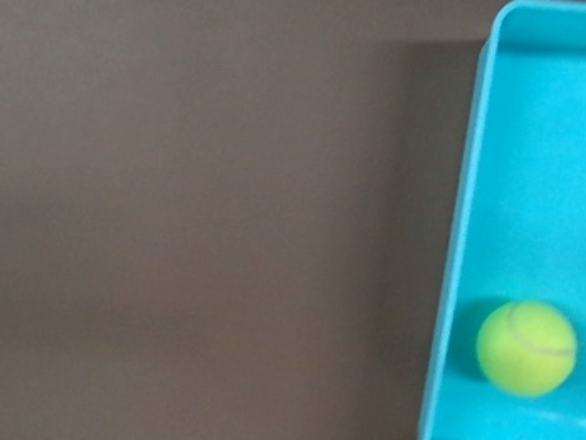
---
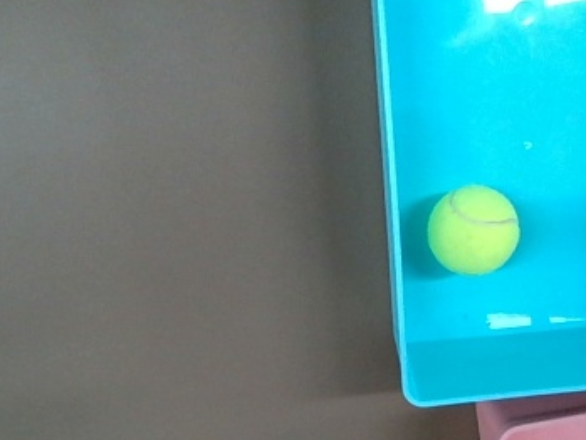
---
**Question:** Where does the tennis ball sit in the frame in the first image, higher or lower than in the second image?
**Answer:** Lower

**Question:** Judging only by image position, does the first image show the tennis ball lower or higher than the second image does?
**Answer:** Lower

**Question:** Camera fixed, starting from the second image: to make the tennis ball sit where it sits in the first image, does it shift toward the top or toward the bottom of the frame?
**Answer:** Toward the bottom

